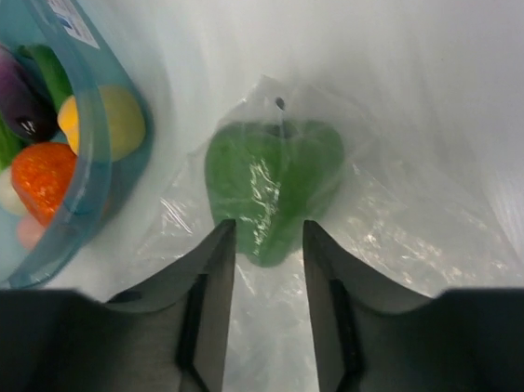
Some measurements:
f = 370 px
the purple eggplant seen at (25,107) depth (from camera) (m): 0.328
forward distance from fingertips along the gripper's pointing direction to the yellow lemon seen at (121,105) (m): 0.145
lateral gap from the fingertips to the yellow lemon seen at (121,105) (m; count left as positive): 0.114
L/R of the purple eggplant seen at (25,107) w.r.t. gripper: left
